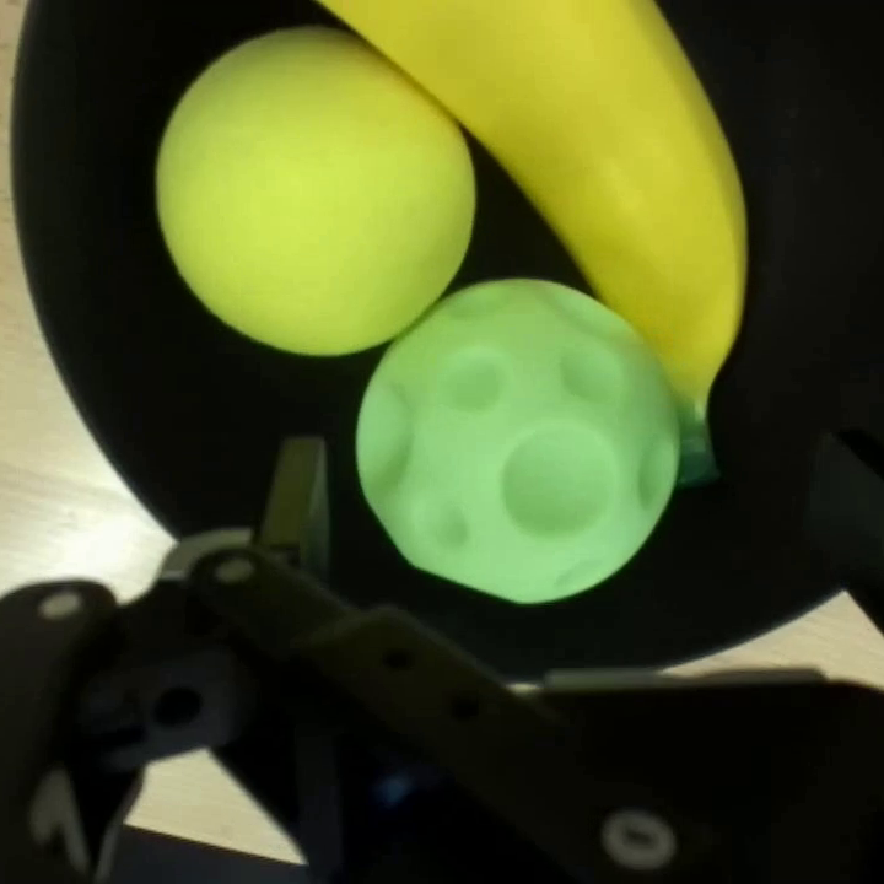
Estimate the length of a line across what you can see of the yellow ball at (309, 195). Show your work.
Actual size ≈ 5.1 cm
Opposite edges: (211, 312), (408, 80)
Apparent size = √((408 − 211)² + (312 − 80)²) = 304 px
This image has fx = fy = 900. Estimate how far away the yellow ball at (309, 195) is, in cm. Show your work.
Depth = focal length × actual size ÷ apparent size = 900 × 5.1 ÷ 304 = 15.1 cm
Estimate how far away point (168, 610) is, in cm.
10.9
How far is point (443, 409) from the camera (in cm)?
15.8
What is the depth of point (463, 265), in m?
0.206
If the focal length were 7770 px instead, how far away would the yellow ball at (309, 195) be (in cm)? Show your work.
Depth = focal length × actual size ÷ apparent size = 7770 × 5.1 ÷ 304 = 130.4 cm
